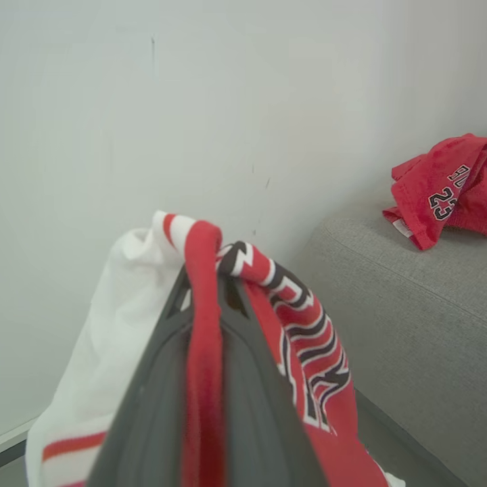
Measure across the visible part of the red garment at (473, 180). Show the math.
Physical size ≈ 12.3 cm
Edges: (471, 134), (476, 231)
Size in the image = √((476 - 471)² + (231 - 134)²) = 97 px
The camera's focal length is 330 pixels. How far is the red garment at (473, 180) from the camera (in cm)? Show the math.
Depth = focal length × physical size / size in the image = 330 × 12.3 / 97 = 41.8 cm
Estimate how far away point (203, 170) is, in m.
0.53
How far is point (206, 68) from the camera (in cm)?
45.4
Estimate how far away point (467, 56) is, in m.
0.78
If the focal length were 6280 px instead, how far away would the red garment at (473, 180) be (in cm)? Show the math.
Depth = focal length × physical size / size in the image = 6280 × 12.3 / 97 = 796.3 cm
